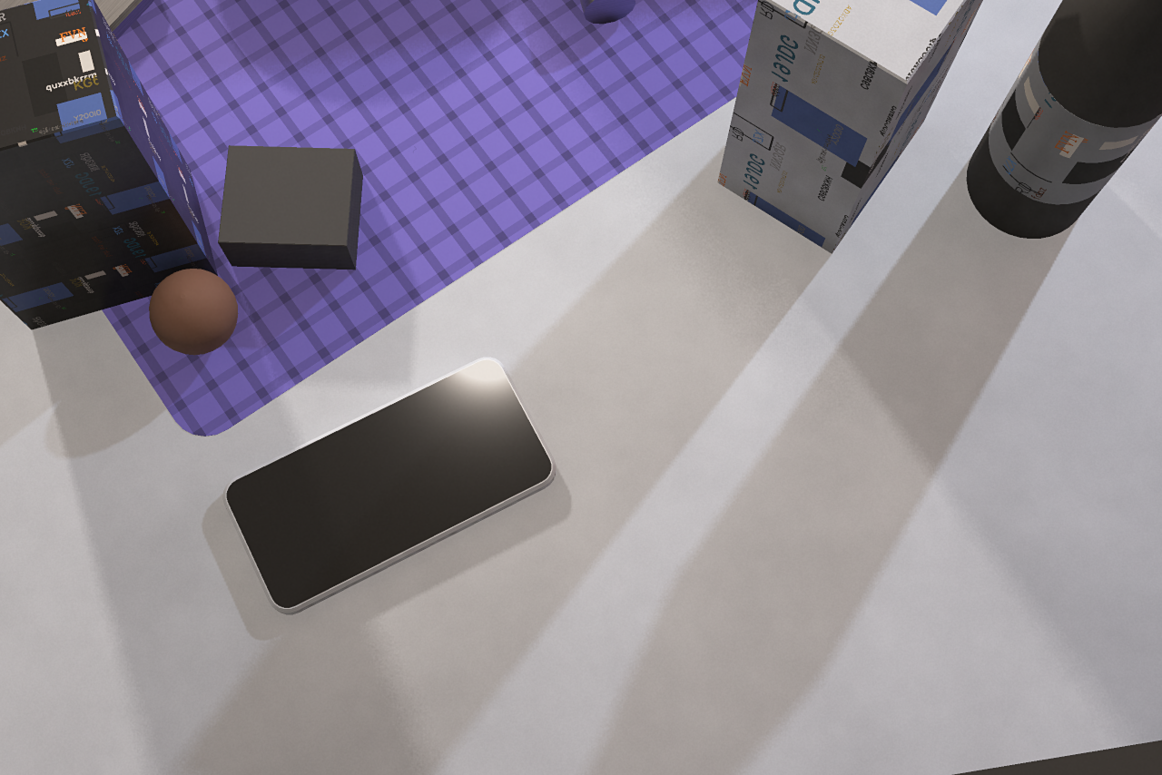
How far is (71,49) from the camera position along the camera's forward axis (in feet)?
1.809

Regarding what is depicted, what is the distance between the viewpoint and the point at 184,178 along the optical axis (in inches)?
26.80

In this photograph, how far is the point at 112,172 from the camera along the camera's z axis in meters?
0.578

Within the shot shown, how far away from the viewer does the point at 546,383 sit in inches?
26.83

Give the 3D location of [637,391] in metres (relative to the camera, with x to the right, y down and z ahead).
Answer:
(0.027, 0.002, 0.681)

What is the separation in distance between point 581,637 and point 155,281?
259 millimetres

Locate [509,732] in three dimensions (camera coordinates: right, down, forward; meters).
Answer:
(-0.031, 0.151, 0.633)

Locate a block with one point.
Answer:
[291,207]

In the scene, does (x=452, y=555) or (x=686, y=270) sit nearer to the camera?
(x=452, y=555)

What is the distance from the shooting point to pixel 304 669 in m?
0.641

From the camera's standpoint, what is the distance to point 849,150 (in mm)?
610

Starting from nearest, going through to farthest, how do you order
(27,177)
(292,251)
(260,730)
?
(27,177) → (260,730) → (292,251)

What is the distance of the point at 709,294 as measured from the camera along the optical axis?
0.696 metres

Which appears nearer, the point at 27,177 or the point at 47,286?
the point at 27,177

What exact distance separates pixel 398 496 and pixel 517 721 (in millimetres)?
113

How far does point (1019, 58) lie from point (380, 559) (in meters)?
0.405

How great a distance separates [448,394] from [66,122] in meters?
0.210

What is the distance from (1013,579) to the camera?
2.150 feet
